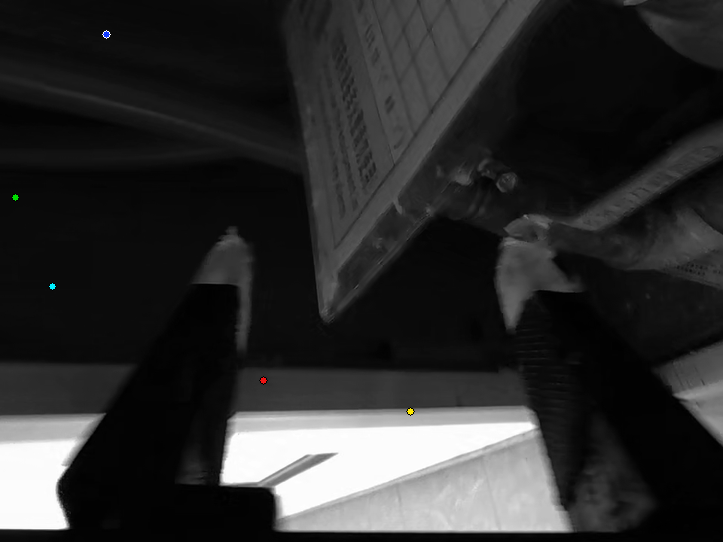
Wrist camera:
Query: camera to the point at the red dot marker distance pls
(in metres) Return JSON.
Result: {"estimate_m": 0.208}
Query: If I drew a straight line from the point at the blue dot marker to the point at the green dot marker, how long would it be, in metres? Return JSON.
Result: {"estimate_m": 0.092}
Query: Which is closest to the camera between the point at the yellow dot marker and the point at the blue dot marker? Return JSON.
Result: {"estimate": "point at the blue dot marker"}
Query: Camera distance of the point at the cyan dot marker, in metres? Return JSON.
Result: {"estimate_m": 0.209}
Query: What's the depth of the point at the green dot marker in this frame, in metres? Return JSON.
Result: {"estimate_m": 0.223}
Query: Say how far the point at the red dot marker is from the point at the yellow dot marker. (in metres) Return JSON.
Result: {"estimate_m": 0.076}
